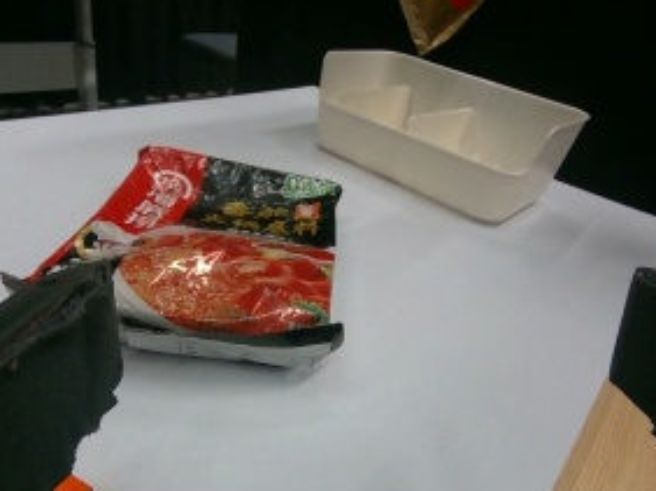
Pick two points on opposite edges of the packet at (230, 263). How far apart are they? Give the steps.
Physical size ≈ 13.4 cm
Edge pixels: (78, 233), (331, 283)
Size in pixels = √((331 - 78)² + (283 - 233)²) = 258 px
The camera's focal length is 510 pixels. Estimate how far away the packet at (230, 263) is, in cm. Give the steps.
Depth = focal length · physical size / size in pixels = 510 · 13.4 / 258 = 26.5 cm
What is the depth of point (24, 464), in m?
0.062
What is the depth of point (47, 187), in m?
0.358
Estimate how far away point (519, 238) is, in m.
0.427
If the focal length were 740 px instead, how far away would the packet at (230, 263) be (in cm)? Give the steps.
Depth = focal length · physical size / size in pixels = 740 · 13.4 / 258 = 38.4 cm
